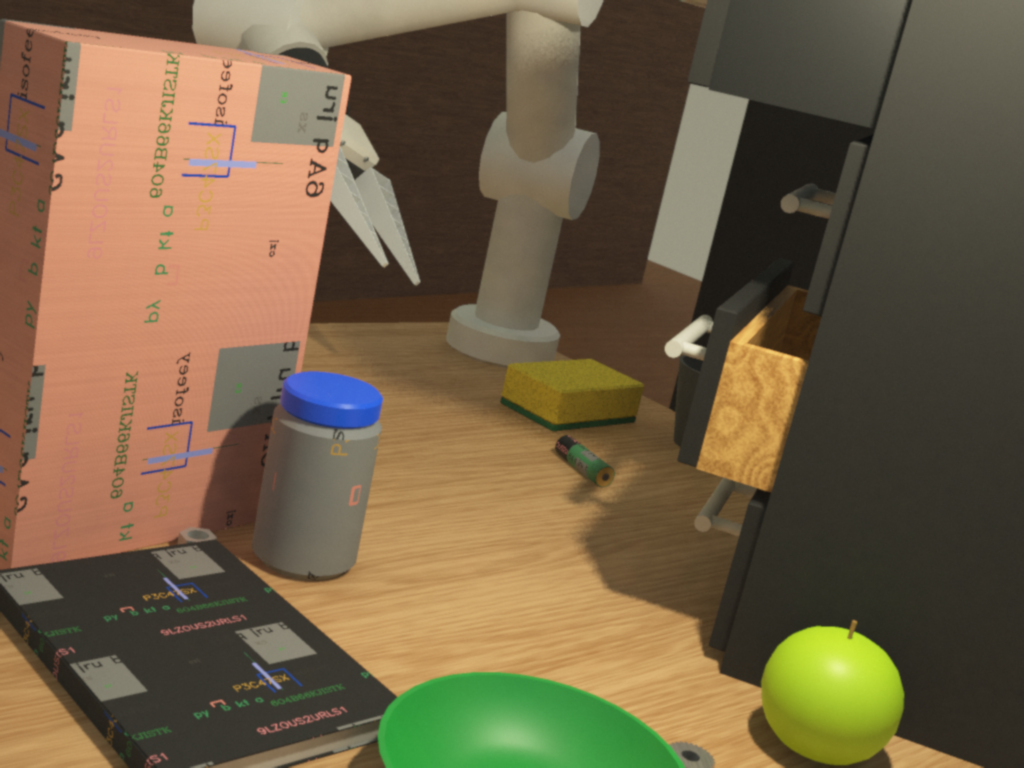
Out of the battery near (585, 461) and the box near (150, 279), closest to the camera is the box.
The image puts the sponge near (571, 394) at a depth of one thousand one hundred thirty-five millimetres.
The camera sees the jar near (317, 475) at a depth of seven hundred fifty-one millimetres.
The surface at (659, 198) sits six thousand three hundred five millimetres from the camera.
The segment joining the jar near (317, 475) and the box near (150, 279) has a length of one hundred forty-four millimetres.
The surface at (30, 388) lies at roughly six hundred seventy-five millimetres from the camera.
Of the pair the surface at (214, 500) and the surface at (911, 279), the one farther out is the surface at (214, 500).
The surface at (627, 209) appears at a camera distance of six thousand one hundred thirty-five millimetres.
